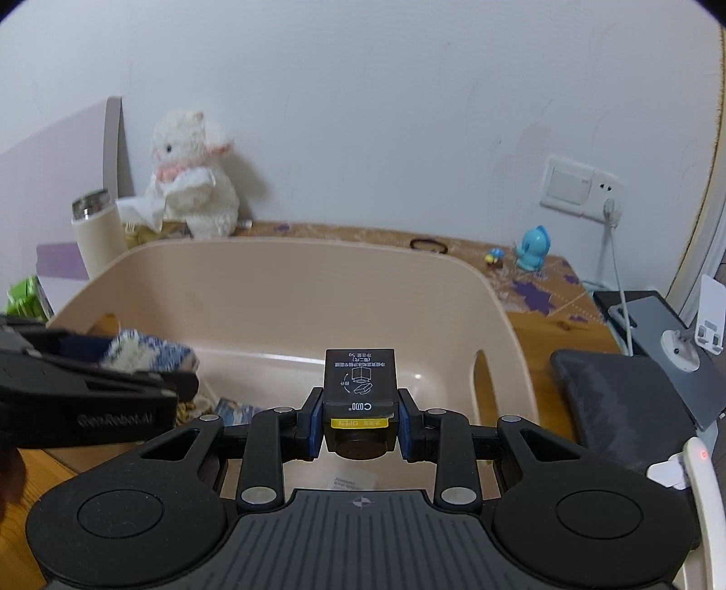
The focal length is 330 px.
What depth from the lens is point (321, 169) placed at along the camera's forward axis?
51.7 centimetres

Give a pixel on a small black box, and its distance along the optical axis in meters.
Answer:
(360, 386), 0.130 meters

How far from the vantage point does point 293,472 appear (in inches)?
8.95

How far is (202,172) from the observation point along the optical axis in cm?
43.4

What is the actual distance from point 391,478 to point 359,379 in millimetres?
131

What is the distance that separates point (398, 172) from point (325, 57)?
22.3 cm

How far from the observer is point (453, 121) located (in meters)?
0.439

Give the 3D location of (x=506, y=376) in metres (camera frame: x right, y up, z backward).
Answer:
(0.078, -0.031, -0.169)

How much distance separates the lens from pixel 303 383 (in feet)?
0.957

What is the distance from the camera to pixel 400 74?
0.404 m

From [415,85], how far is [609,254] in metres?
0.465

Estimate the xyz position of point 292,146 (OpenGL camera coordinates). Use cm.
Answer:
(-11.1, 28.1, -49.7)

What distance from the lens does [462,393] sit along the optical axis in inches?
9.18

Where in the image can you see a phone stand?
[708,327]

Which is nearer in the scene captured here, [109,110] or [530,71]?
[530,71]

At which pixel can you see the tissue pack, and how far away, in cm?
(150,356), 17.5 cm

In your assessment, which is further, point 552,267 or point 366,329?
point 552,267

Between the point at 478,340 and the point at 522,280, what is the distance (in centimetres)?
29.4

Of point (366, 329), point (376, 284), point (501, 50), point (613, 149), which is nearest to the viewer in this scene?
point (376, 284)

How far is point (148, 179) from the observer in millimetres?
552
